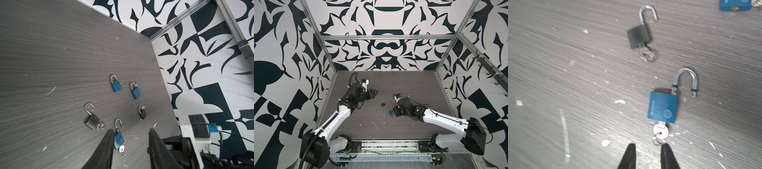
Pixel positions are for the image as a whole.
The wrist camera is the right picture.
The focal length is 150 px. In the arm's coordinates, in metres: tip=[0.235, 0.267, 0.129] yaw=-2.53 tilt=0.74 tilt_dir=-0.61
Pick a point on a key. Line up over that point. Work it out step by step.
Key: pixel (660, 133)
Where the gripper would land: (671, 124)
Offset right in the image ≈ -0.018 m
Offset up in the image ≈ -0.012 m
Image right, in the arm's axes = (cos(yaw), sin(yaw)) = (cos(-2.53), sin(-2.53)) = (-0.819, -0.574)
Image up, in the arm's axes = (-sin(yaw), cos(yaw)) = (0.574, -0.819)
Move = offset right · image right + offset up · image up = -0.018 · (-0.819, -0.574) + (-0.012) · (0.574, -0.819) = (0.008, 0.020) m
Goal = tip + move = (0.235, 0.267) + (0.008, 0.020) = (0.243, 0.287) m
Length of the move = √(0.008² + 0.020²) = 0.022 m
Lined up before moving (within 0.02 m)? 0.022 ≥ 0.02, so no
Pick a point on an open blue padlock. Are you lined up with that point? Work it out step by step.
Open blue padlock: pixel (662, 107)
Where the gripper would land: (671, 124)
Offset right in the image ≈ -0.011 m
Offset up in the image ≈ 0.020 m
Image right, in the arm's axes = (cos(yaw), sin(yaw)) = (cos(-2.53), sin(-2.53)) = (-0.819, -0.574)
Image up, in the arm's axes = (-sin(yaw), cos(yaw)) = (0.574, -0.819)
Move = offset right · image right + offset up · image up = -0.011 · (-0.819, -0.574) + 0.020 · (0.574, -0.819) = (0.020, -0.010) m
Goal = tip + move = (0.235, 0.267) + (0.020, -0.010) = (0.255, 0.257) m
Length of the move = √(0.020² + (-0.010)²) = 0.022 m
Lined up (within 0.02 m)? 0.022 ≥ 0.02, so no
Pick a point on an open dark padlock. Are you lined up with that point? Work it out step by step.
Open dark padlock: pixel (638, 36)
Where the gripper would land: (671, 124)
Offset right in the image ≈ -0.047 m
Offset up in the image ≈ 0.118 m
Image right, in the arm's axes = (cos(yaw), sin(yaw)) = (cos(-2.53), sin(-2.53)) = (-0.819, -0.574)
Image up, in the arm's axes = (-sin(yaw), cos(yaw)) = (0.574, -0.819)
Move = offset right · image right + offset up · image up = -0.047 · (-0.819, -0.574) + 0.118 · (0.574, -0.819) = (0.106, -0.070) m
Goal = tip + move = (0.235, 0.267) + (0.106, -0.070) = (0.341, 0.197) m
Length of the move = √(0.106² + (-0.070)²) = 0.127 m
Lined up (within 0.02 m)? 0.127 ≥ 0.02, so no
